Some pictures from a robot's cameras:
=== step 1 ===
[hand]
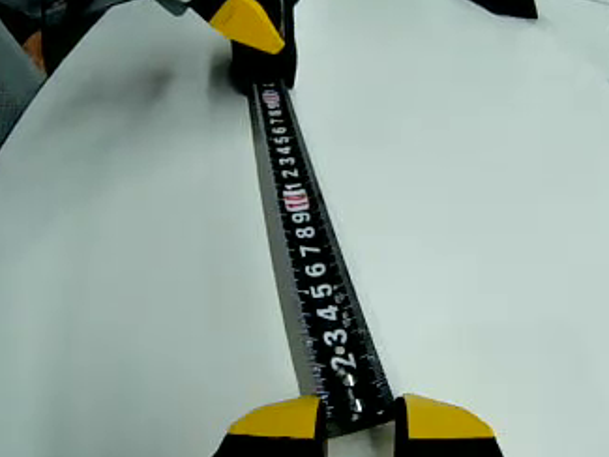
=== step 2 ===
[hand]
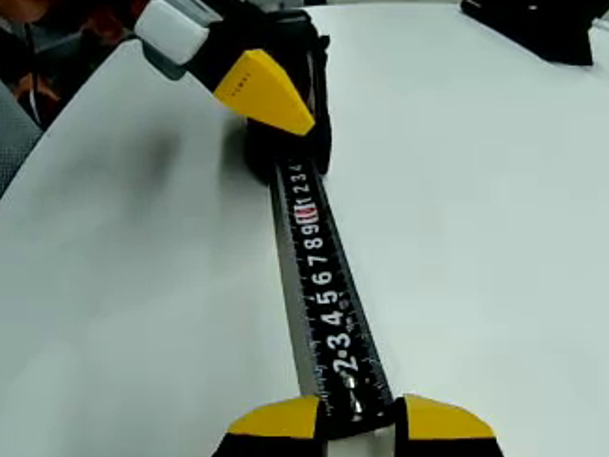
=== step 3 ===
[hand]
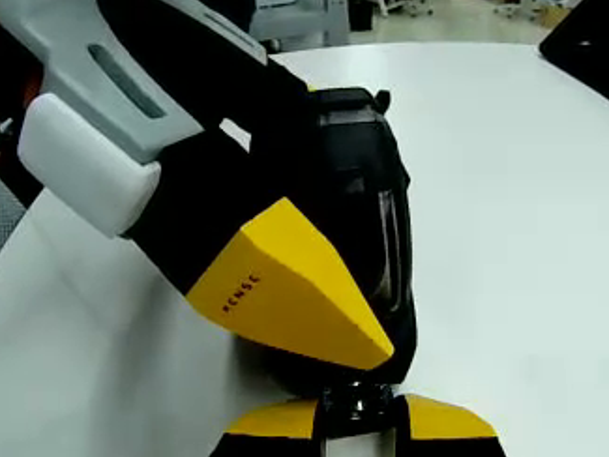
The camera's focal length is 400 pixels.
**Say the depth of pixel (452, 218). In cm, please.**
Around 21 cm

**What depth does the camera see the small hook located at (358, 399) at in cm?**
Around 12 cm

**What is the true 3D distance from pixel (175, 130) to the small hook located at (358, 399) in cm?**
Around 10 cm

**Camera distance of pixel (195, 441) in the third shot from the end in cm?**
Around 13 cm

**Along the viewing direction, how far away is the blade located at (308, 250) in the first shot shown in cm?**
Around 17 cm

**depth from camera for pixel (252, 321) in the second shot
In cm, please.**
Around 17 cm

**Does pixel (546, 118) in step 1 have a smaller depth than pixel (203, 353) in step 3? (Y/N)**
N

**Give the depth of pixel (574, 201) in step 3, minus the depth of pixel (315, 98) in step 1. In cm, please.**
-7 cm

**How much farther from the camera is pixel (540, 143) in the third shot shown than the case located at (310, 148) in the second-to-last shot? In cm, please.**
4 cm

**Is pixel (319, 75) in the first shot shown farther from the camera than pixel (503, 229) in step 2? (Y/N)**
Y

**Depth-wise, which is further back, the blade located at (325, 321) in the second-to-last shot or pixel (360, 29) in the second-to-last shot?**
Pixel (360, 29) in the second-to-last shot

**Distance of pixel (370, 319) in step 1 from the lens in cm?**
Around 16 cm

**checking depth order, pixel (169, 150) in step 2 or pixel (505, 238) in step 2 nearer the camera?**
Pixel (505, 238) in step 2

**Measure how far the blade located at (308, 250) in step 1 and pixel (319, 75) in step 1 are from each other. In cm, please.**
Around 18 cm

